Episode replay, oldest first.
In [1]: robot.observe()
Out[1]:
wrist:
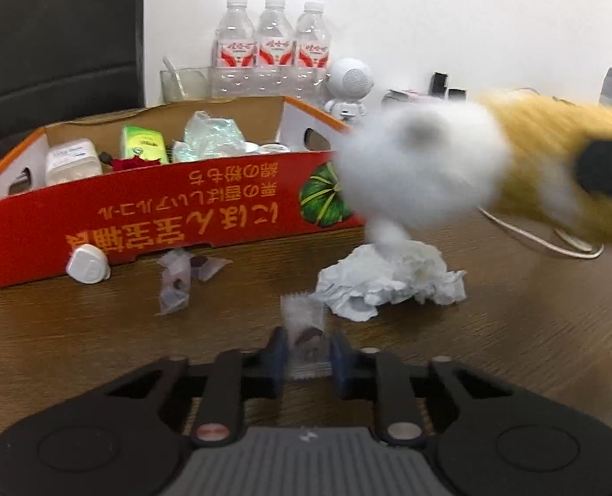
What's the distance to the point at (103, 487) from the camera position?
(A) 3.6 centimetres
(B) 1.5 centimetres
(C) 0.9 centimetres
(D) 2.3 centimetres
A
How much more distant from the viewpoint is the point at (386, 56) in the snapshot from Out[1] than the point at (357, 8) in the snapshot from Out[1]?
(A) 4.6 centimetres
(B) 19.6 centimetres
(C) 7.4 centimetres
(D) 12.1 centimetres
C
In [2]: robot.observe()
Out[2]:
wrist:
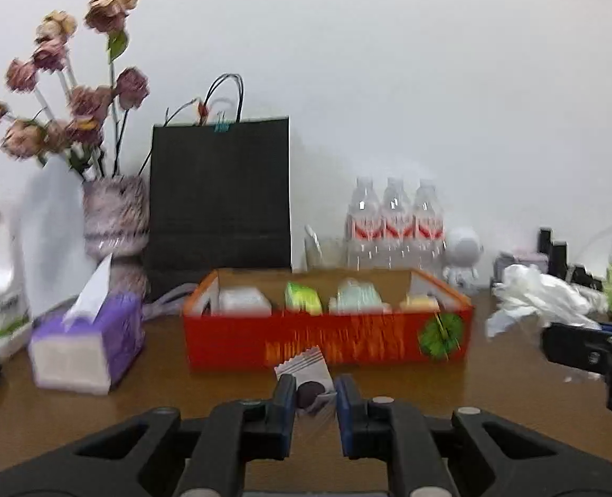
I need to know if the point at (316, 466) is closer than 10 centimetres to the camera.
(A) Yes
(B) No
B
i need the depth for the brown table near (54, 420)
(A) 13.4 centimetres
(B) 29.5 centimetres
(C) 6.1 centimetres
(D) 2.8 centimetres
B
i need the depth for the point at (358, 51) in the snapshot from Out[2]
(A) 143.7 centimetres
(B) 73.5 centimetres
B
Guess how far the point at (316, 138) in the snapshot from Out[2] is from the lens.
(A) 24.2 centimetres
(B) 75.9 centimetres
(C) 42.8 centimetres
B
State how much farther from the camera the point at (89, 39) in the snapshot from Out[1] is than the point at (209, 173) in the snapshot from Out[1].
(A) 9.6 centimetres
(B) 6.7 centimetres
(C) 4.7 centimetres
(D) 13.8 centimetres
A
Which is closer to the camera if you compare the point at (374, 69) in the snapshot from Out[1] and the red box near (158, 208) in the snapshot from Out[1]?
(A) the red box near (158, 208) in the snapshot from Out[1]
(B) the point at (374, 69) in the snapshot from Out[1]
A
